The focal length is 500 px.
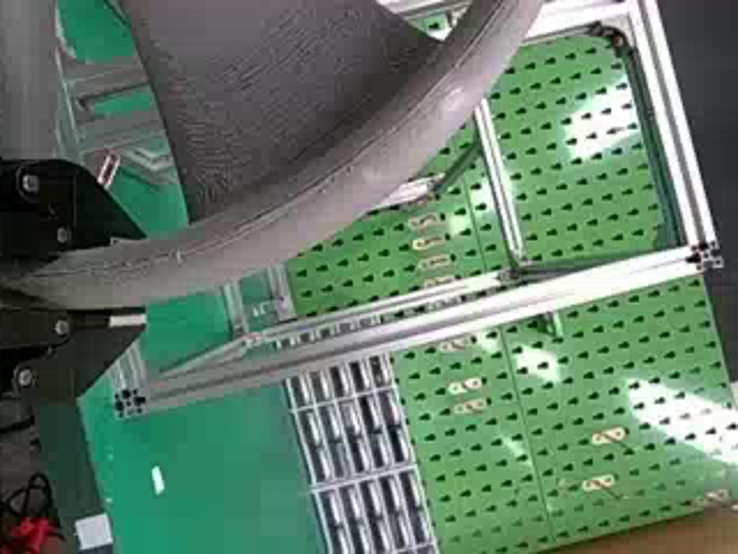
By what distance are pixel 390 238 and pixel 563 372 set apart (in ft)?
1.71

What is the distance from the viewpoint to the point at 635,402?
1207mm

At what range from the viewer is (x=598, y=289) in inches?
13.85

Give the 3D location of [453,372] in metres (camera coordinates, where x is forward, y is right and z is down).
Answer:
(1.190, 0.198, 0.227)

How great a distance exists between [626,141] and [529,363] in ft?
1.90

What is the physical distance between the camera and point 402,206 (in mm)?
1189

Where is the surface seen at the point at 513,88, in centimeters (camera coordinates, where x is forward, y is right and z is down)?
(120.9, 34.4, -45.1)

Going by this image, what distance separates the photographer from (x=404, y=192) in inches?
45.40

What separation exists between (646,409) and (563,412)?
20.0 centimetres

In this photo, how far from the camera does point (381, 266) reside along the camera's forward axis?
1187 mm

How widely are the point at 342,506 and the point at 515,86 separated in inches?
40.53

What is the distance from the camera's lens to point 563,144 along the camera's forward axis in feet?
3.97

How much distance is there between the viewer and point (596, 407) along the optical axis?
1203 millimetres

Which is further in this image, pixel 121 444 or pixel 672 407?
pixel 672 407

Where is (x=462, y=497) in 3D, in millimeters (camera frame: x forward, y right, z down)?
(1186, 221, 524)

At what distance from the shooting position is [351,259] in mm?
1185

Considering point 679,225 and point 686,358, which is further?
point 686,358

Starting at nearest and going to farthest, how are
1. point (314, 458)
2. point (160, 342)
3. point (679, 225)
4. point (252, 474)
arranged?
point (679, 225)
point (160, 342)
point (252, 474)
point (314, 458)

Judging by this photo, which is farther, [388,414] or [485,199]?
[485,199]

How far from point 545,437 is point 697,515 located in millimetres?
418

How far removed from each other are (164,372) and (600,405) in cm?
110.7

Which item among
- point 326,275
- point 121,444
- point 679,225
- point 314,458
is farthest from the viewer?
point 326,275

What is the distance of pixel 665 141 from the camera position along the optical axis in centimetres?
36.2
